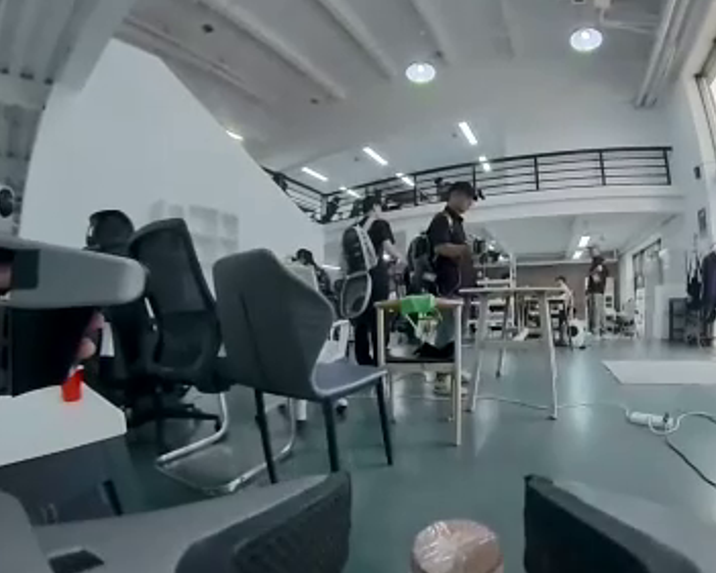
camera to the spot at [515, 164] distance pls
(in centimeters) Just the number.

558.7

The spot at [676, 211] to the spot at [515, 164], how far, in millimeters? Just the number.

3333

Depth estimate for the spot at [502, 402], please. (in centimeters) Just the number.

181.0

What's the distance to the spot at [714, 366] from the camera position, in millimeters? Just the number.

1711

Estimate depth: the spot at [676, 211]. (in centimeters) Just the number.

370.5

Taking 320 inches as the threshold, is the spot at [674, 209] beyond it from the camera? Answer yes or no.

No.

